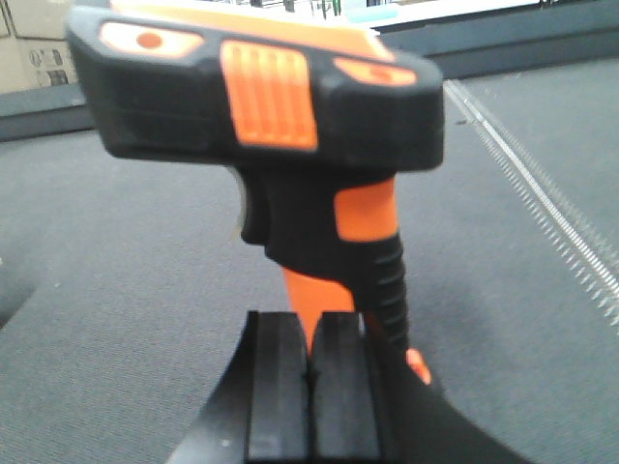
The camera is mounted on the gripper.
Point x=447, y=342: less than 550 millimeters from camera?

Yes

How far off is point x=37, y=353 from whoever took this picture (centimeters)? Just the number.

28.7

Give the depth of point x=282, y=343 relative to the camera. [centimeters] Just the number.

9.5

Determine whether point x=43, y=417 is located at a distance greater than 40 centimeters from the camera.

No

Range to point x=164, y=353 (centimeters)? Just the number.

26.7

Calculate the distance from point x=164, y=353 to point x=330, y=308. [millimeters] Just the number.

141

